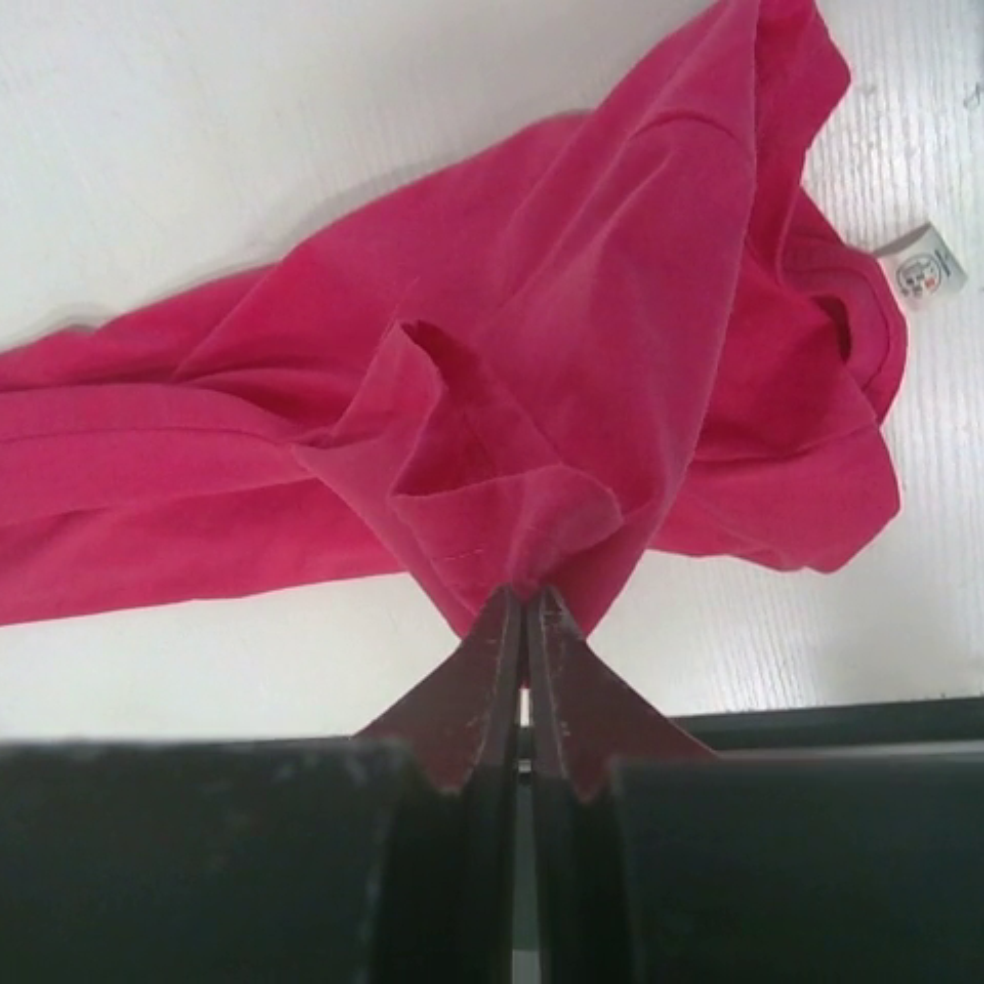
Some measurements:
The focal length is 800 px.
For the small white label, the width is 2.3 centimeters.
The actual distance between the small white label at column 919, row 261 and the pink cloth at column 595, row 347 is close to 15.9 centimeters.
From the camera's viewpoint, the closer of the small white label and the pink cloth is the pink cloth.
